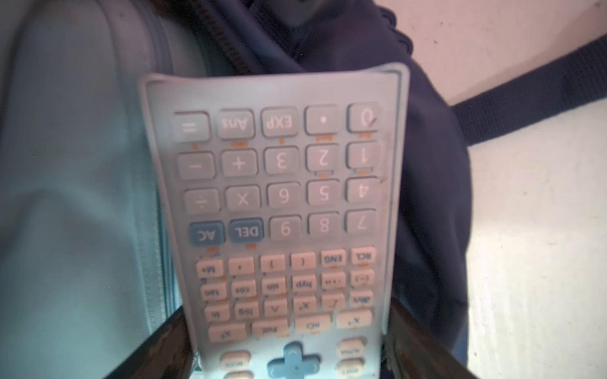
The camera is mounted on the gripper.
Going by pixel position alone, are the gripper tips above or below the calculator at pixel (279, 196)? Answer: below
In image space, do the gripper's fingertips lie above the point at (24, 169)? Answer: no
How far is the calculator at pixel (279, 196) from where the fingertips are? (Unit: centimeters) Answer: 6 cm
